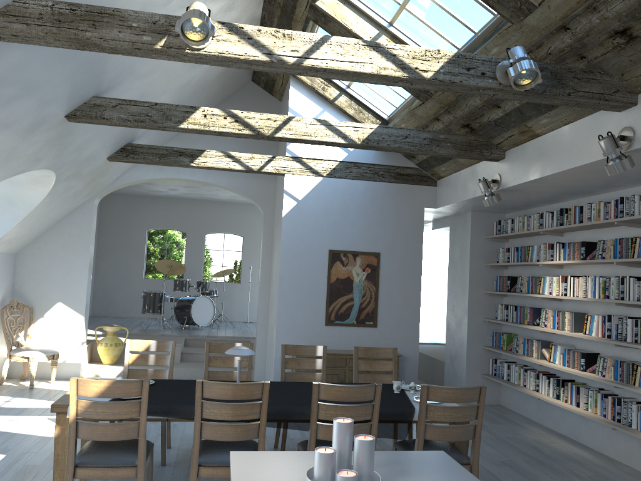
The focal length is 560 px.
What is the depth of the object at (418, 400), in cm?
446.0
